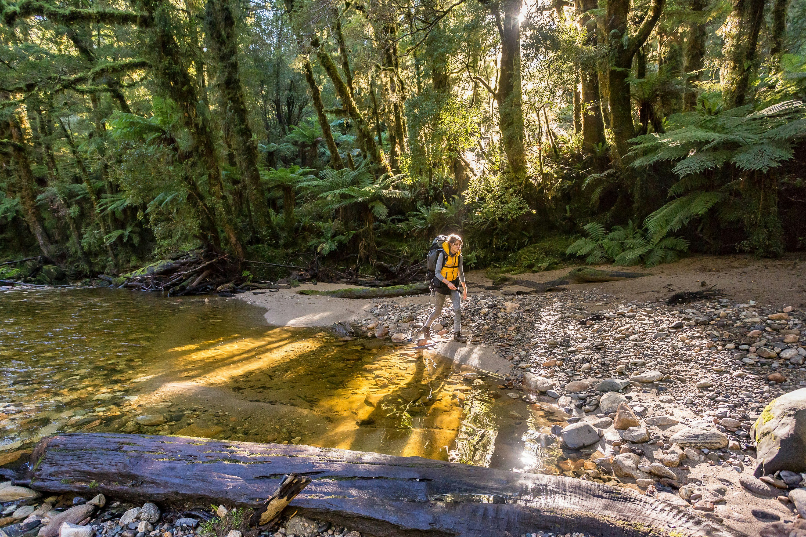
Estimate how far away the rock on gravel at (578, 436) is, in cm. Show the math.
Edges: (563, 442), (597, 430)
Physical span ~ 30.8 cm
Span in the image = sqrt((597 - 563)**2 + (442 - 430)**2) = 36 px
Focal length ~ 370 px
Distance from the camera = focal length * physical span / span in the image = 370 * 30.8 / 36 = 316.6 cm
